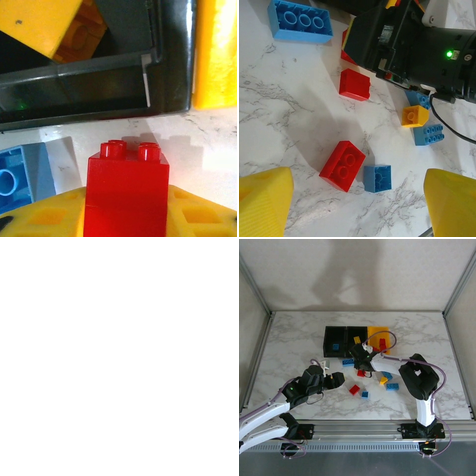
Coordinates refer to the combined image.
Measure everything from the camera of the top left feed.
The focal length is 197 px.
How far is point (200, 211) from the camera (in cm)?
7.0
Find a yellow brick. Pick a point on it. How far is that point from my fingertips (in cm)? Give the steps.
Where the fingertips would meet: at (124, 197), depth: about 9.3 cm
Yellow brick: at (39, 22), depth: about 8.1 cm
Forward = object depth - fingertip depth = 8.1 - 9.3 = -1.2 cm
Right of the fingertips: about -3.6 cm
Down from the fingertips: about -7.7 cm
Straight-line distance = sqrt(forward^2 + right^2 + down^2) = sqrt((-1.2)^2 + (-3.6)^2 + (-7.7)^2) = 8.6 cm
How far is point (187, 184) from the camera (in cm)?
10.1
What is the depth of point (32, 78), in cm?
7.1
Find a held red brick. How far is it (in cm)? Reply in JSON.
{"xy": [127, 192], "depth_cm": 7.4}
